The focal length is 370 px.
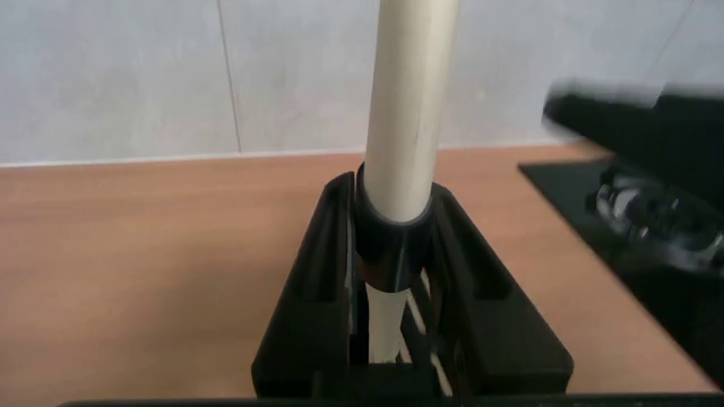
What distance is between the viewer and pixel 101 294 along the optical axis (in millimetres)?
411

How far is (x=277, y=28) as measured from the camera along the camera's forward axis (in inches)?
21.71

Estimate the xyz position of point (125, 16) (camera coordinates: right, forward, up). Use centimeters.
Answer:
(-31.9, 49.7, 25.7)

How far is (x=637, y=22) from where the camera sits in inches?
27.17

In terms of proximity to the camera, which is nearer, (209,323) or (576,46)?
(209,323)

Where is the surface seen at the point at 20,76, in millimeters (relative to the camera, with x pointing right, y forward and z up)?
(-479, 519, 183)

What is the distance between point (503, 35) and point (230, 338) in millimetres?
641

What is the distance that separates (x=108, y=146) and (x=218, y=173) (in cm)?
19.7

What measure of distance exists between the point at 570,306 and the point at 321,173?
423 mm

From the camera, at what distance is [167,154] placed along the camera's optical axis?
641 mm

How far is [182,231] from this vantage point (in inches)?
19.57

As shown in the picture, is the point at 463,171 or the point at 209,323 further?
the point at 463,171

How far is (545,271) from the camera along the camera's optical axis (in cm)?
53.6

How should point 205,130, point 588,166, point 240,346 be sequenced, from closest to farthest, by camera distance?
point 240,346 → point 205,130 → point 588,166

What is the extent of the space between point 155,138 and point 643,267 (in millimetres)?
822

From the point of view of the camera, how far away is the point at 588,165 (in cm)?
80.0

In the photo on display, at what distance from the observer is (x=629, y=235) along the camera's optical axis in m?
0.624

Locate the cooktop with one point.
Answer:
(645, 215)
